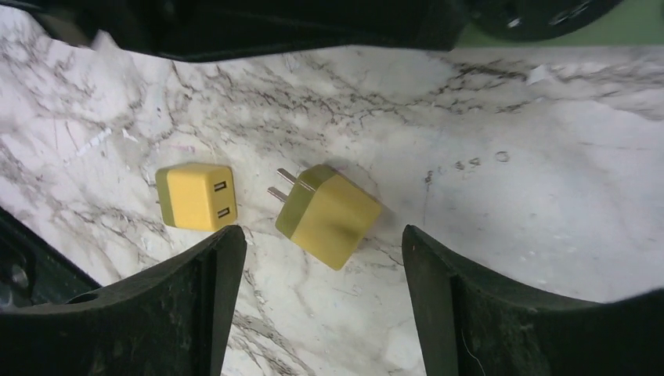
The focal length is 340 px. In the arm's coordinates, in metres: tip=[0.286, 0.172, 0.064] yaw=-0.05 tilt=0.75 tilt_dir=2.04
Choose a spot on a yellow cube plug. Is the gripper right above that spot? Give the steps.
Yellow cube plug: at (327, 215)
Spot straight below the gripper: (344, 216)
Offset right in the picture ≈ -0.009 m
Offset up in the picture ≈ 0.000 m
Picture right, in the arm's axes = (cos(yaw), sin(yaw)) = (cos(-0.05), sin(-0.05)) = (0.999, -0.050)
Picture up, in the arm's axes = (-sin(yaw), cos(yaw)) = (0.050, 0.999)
Move = offset right · picture right + offset up · picture up = -0.009 · (0.999, -0.050) + 0.000 · (0.050, 0.999) = (-0.009, 0.000) m
Goal = tip + move = (0.286, 0.172) + (-0.009, 0.000) = (0.277, 0.172) m
Distance to move = √((-0.009)² + 0.000²) = 0.009 m
Lined up (within 0.02 m)? 0.009 < 0.02, so yes
